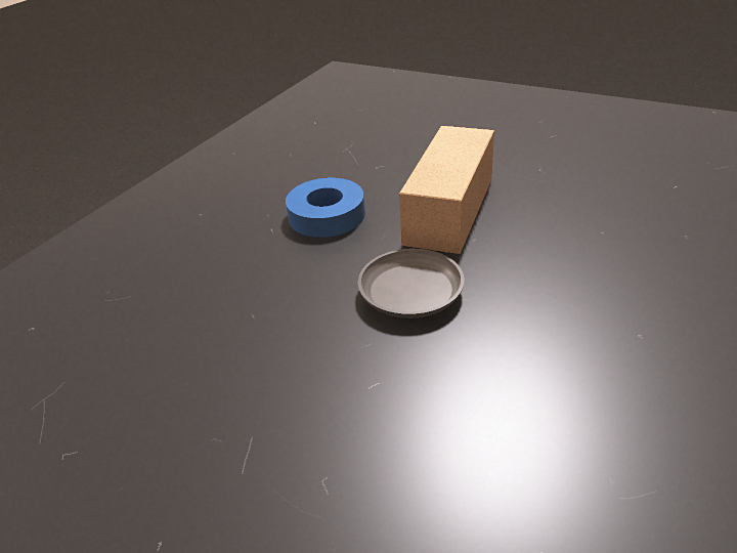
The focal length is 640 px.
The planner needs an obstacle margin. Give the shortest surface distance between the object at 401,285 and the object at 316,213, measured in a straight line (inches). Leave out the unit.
2.4
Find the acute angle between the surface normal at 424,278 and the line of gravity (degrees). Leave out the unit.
0
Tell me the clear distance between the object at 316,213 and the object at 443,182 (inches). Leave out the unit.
1.8
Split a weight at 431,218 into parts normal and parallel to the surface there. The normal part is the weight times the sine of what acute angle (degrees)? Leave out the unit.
0
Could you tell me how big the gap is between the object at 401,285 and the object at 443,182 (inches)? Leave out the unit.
0.7
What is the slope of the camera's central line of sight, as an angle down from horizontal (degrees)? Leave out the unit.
37
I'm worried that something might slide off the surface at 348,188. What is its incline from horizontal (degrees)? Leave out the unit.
0
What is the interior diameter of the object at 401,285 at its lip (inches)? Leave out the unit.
2.9
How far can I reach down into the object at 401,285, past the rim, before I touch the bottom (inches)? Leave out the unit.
0.4
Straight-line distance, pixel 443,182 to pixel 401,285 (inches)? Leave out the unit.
3.5
